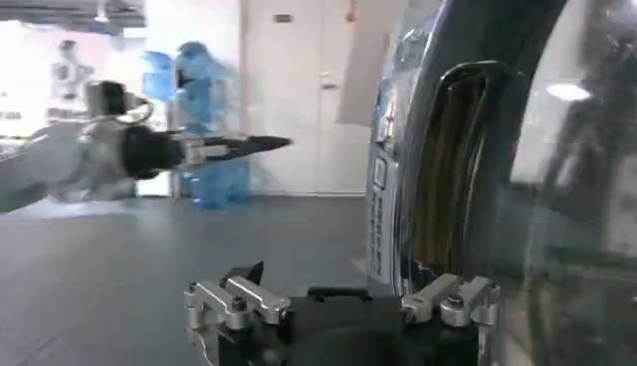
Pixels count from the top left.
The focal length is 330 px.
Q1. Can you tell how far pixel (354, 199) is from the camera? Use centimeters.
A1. 345.2

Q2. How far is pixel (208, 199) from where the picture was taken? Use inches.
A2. 112.6

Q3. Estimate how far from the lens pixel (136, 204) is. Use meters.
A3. 2.992

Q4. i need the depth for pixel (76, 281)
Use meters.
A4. 1.410

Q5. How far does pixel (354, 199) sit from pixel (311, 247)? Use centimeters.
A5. 156.0

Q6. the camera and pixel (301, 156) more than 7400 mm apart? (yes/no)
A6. no

